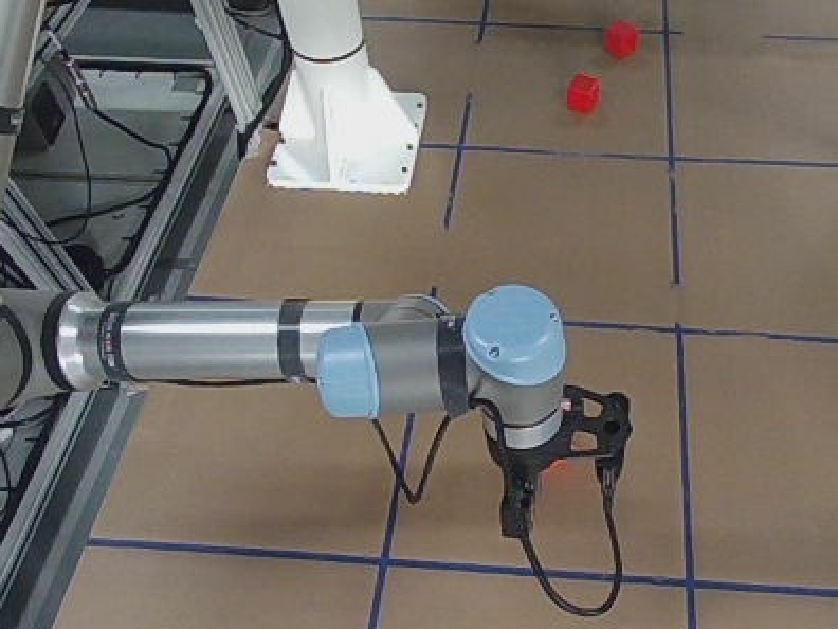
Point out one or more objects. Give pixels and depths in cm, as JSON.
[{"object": "red block", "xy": [583, 92], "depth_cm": 151.8}, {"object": "red block far left side", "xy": [621, 37], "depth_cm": 162.0}]
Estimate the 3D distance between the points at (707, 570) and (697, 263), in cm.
52.7
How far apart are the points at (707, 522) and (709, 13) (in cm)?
120.2
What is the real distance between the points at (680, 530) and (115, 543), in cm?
75.3
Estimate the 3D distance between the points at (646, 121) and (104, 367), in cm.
111.4
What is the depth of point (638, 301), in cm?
127.2
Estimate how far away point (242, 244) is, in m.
1.342
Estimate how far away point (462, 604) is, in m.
0.990
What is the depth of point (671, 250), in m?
1.342
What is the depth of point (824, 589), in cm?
100.4
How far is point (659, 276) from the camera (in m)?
1.304
